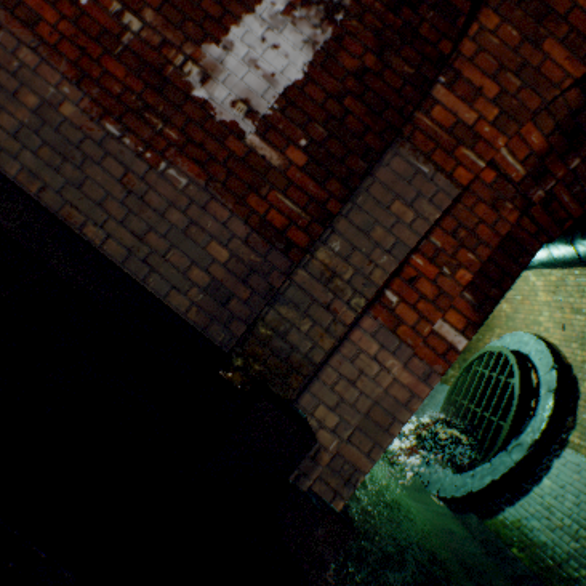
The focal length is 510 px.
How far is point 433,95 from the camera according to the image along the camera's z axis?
284cm

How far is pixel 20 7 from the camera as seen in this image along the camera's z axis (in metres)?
2.84

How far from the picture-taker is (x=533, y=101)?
2859mm

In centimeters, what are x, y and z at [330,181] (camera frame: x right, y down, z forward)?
(22, -67, 303)

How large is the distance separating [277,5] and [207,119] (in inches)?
31.9

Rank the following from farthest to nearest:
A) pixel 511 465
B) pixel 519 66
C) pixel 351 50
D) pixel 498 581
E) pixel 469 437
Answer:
pixel 469 437 → pixel 511 465 → pixel 498 581 → pixel 351 50 → pixel 519 66

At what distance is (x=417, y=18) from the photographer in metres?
3.06

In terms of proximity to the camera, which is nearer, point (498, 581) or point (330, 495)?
point (330, 495)

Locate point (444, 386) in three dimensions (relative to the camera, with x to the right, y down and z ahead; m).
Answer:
(3.52, 2.14, 12.27)

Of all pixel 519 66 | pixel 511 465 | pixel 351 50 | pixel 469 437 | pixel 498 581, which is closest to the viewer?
pixel 519 66

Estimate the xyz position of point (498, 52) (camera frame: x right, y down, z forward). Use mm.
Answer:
(1140, -1348, 2823)

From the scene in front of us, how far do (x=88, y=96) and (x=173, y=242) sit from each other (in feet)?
3.23

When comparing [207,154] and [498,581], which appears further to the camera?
[498,581]

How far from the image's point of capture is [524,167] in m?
3.01

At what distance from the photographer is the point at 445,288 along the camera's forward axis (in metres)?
3.01

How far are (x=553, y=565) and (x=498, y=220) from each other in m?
5.64

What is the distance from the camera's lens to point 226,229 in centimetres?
298

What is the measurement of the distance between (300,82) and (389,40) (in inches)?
23.9

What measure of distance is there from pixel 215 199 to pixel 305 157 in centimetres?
59

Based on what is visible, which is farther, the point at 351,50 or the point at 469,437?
the point at 469,437

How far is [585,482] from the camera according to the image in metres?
7.09

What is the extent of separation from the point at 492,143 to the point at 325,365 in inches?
61.6

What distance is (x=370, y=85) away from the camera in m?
3.04
